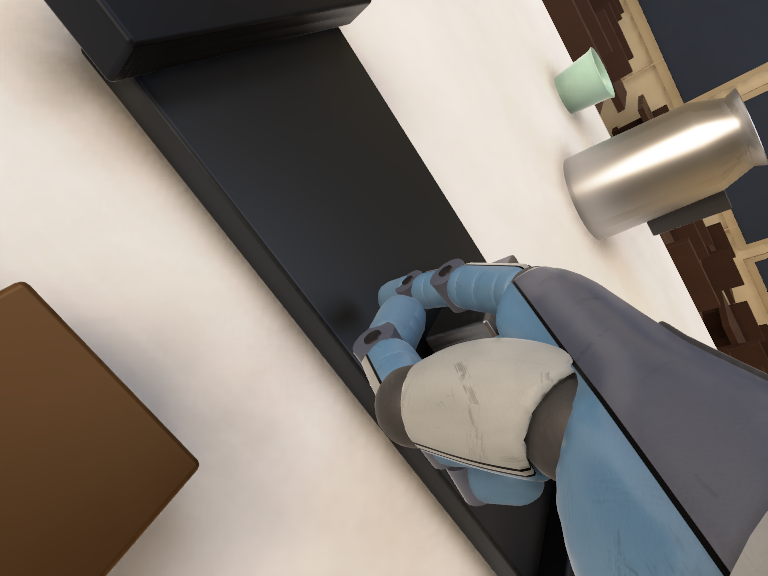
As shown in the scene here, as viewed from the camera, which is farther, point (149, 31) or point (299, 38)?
point (299, 38)

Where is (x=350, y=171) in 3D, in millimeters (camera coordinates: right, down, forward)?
(-16, -55, 220)

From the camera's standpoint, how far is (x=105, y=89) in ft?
0.52

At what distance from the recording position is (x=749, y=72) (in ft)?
11.43

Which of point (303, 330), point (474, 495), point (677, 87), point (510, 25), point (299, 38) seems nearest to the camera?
point (474, 495)

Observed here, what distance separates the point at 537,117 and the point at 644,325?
513 millimetres

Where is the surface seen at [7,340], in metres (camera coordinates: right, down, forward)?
(-0.078, 0.011, 0.096)

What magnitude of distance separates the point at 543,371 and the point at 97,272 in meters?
0.13

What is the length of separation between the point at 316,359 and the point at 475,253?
139 mm

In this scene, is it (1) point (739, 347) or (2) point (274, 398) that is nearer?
(2) point (274, 398)

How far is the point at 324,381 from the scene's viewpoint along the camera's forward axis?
18.7cm

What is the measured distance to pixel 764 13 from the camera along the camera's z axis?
327.5cm

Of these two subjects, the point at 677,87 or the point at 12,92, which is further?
the point at 677,87

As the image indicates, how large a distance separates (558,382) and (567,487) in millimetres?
17

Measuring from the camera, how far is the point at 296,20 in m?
0.20

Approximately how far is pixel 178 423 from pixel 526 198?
0.36 m

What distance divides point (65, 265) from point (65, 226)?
0.01 m

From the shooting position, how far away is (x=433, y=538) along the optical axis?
204mm

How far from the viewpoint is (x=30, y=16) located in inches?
5.79

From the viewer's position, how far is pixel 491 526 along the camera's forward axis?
213mm

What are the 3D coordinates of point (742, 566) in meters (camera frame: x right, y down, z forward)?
(0.034, 0.026, 0.044)

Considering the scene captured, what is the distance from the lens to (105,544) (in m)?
0.10

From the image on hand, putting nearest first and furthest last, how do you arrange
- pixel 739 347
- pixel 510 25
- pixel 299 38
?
pixel 299 38
pixel 510 25
pixel 739 347
